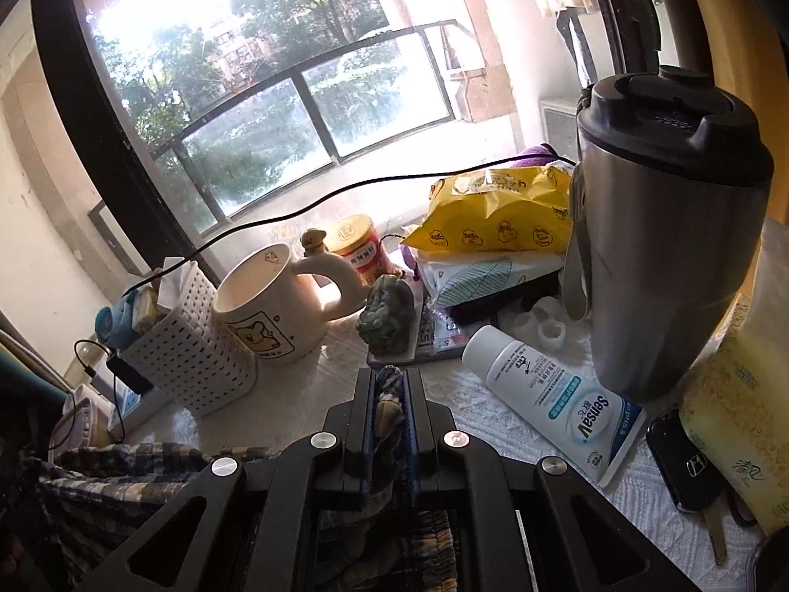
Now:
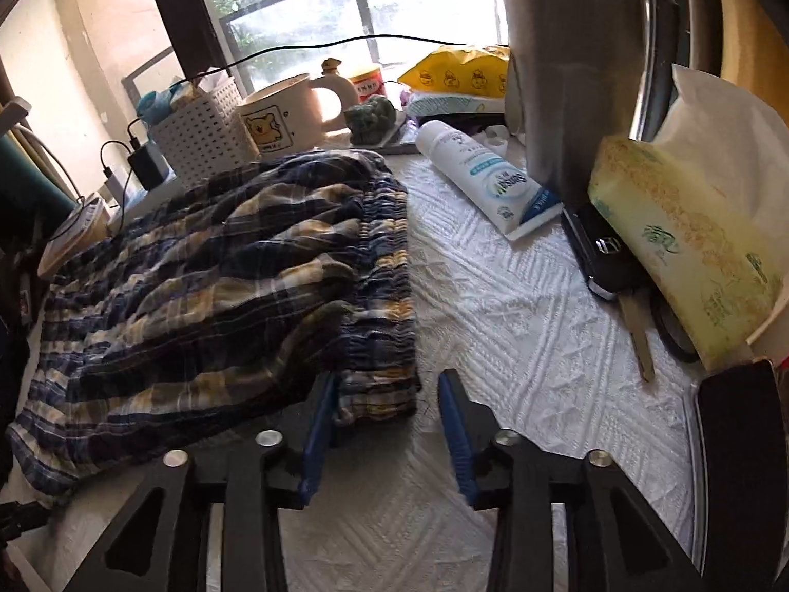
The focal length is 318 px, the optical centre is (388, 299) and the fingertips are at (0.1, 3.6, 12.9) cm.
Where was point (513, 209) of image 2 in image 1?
[602, 450]
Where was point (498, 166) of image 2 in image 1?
[577, 395]
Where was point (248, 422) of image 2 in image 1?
out of view
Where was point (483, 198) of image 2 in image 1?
[568, 445]
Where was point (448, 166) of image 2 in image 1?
[517, 403]
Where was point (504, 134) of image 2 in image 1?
[558, 313]
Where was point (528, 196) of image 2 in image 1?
[613, 424]
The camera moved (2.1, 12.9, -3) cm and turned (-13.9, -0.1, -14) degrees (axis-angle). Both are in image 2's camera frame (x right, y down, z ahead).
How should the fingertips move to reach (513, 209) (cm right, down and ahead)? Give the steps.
Match in image 1: (602, 450)
Lens distortion: too large to triangulate
Depth ≈ 17.7 cm
Right of the camera ≈ 7.6 cm
Down from the camera ≈ -5.4 cm
Offset = (right, down, depth) - fingertips = (7.6, -5.4, 17.7) - (0.1, 3.6, 12.9) = (7.5, -9.0, 4.8) cm
Between the fingers? no
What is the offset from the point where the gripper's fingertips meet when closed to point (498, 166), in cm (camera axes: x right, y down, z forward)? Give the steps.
Match in image 1: (577, 395)
Lens distortion: too large to triangulate
Depth ≈ 18.9 cm
Right of the camera ≈ 7.3 cm
Down from the camera ≈ -8.8 cm
Offset = (right, down, depth) - fingertips = (7.3, -8.8, 18.9) - (0.1, 3.6, 12.9) = (7.2, -12.4, 6.0) cm
Between the fingers? no
